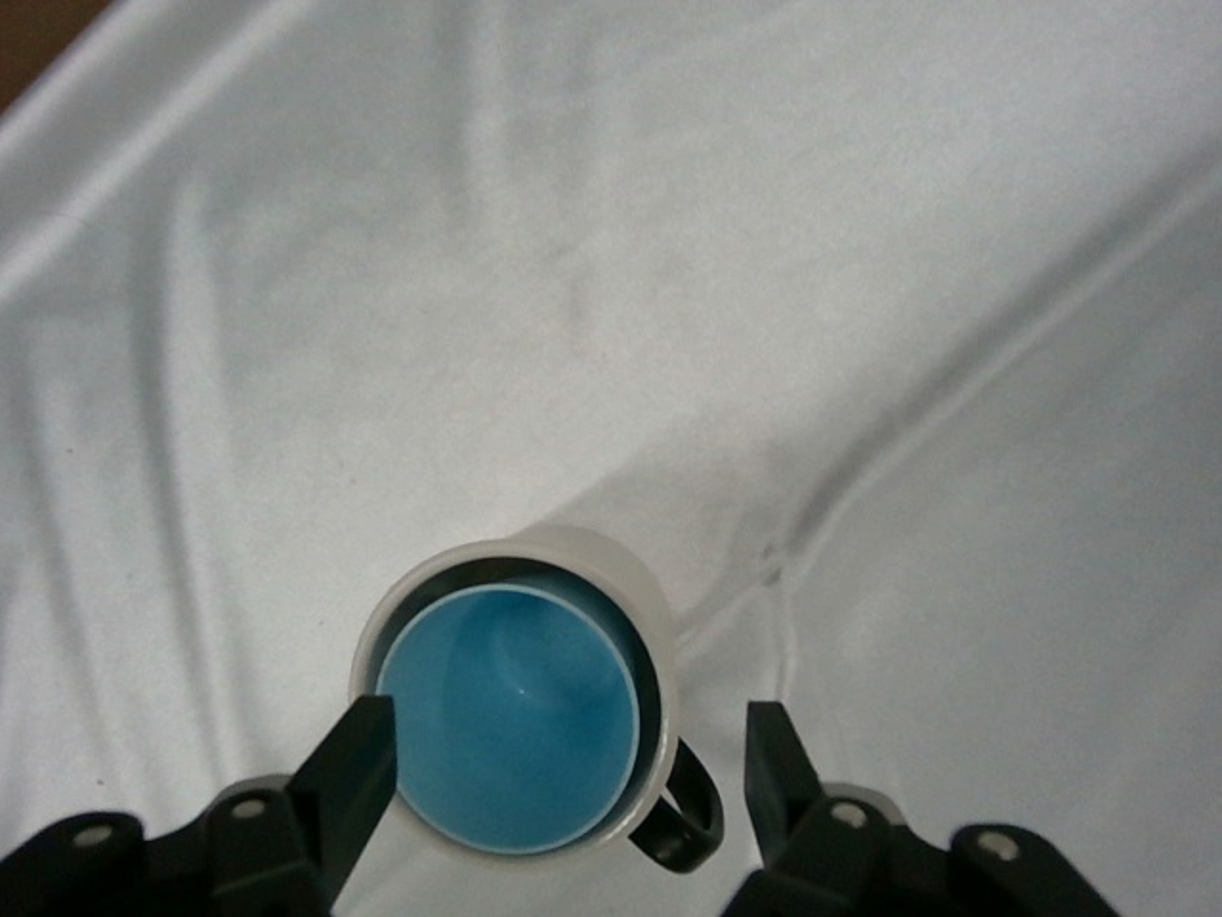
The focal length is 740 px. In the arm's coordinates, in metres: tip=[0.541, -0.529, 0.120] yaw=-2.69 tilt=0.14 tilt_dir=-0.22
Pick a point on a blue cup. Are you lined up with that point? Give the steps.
Blue cup: pixel (508, 717)
Going straight down, the gripper lands at: (611, 659)
Gap right in the image ≈ -0.032 m
Gap up in the image ≈ -0.018 m
Image right, in the arm's axes = (cos(yaw), sin(yaw)) = (cos(-2.69), sin(-2.69)) = (-0.900, -0.436)
Image up, in the arm's axes = (-sin(yaw), cos(yaw)) = (0.436, -0.900)
Move = gap right * image right + gap up * image up = -0.032 * (-0.900, -0.436) + (-0.018) * (0.436, -0.900) = (0.021, 0.030) m
Goal = tip + move = (0.541, -0.529) + (0.021, 0.030) = (0.562, -0.499) m
Distance to move = sqrt(0.021^2 + 0.030^2) = 0.037 m
Lined up (within 0.02 m)? 0.037 >= 0.02, so no
